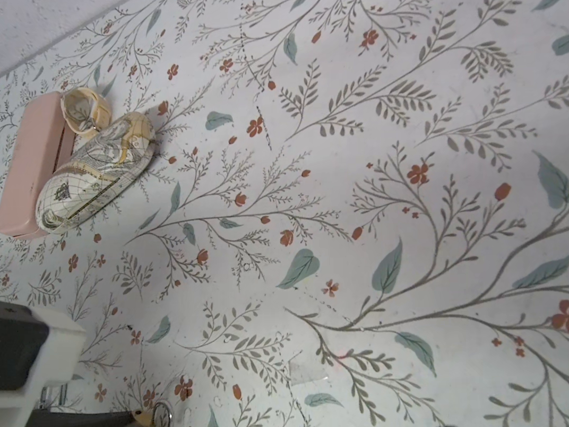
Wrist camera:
Is the patterned pouch too wide for a 0.03 m grip? yes
Where the patterned pouch near (103, 167) currently is, that's where the pink case near (43, 150) should go; what's the move in the camera's left/right, up/down and forward/back directions? (in m) Positive means right and up and forward. [0.107, -0.033, -0.074]
